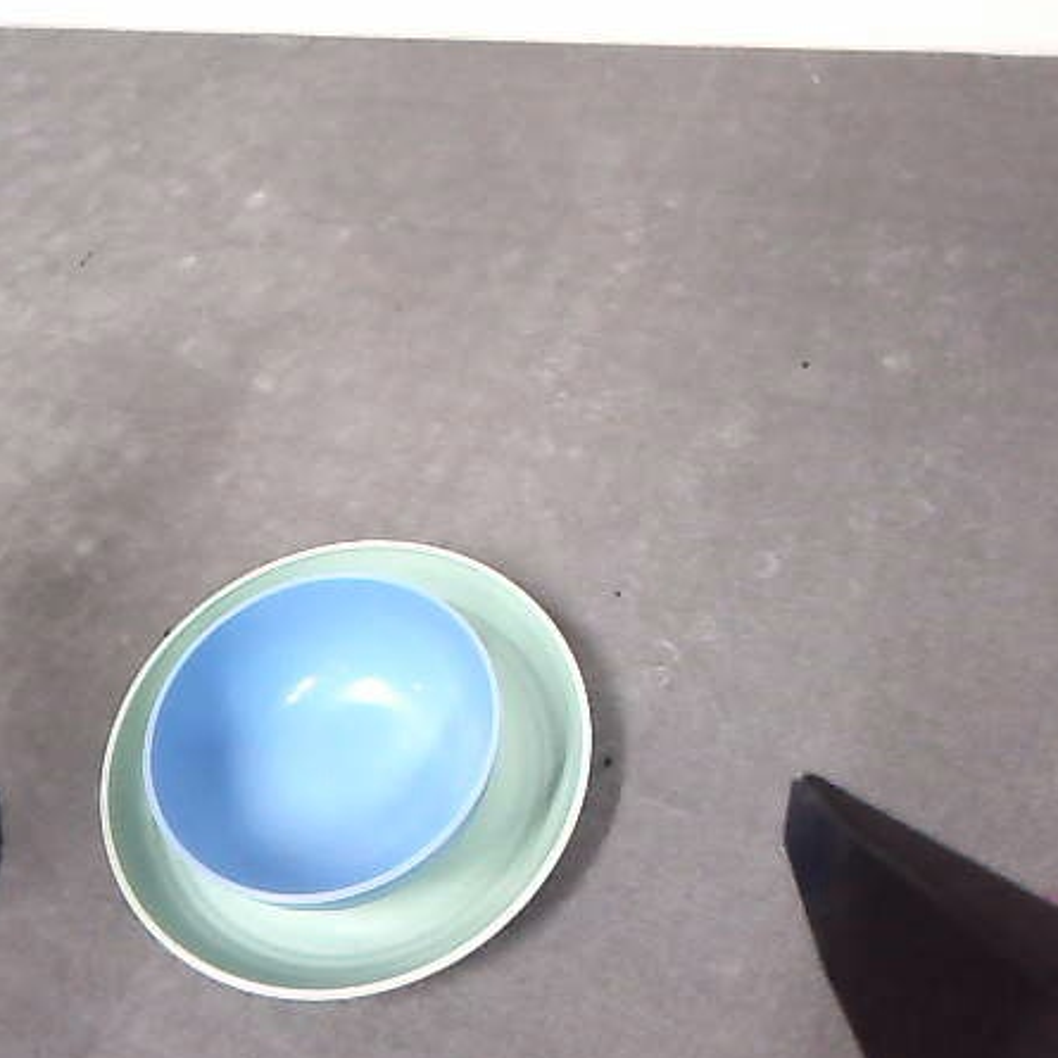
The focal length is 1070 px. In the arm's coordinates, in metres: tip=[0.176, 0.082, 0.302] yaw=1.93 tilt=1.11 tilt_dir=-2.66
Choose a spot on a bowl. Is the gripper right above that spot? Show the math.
Bowl: pixel (322, 738)
Going straight down, the gripper lands: below the image
Gap right in the image ≈ -0.097 m
Gap up in the image ≈ 0.184 m
Image right, in the arm's axes = (cos(yaw), sin(yaw)) = (cos(1.93), sin(1.93)) = (-0.352, 0.936)
Image up, in the arm's axes = (-sin(yaw), cos(yaw)) = (-0.936, -0.352)
Move = gap right × image right + gap up × image up = -0.097 × (-0.352, 0.936) + 0.184 × (-0.936, -0.352) = (-0.138, -0.156) m
New position = tip + move = (0.176, 0.082) + (-0.138, -0.156) = (0.038, -0.074) m
Length of the move = √((-0.138)² + (-0.156)²) = 0.208 m
Lined up (within 0.02 m)? 0.208 ≥ 0.02, so no
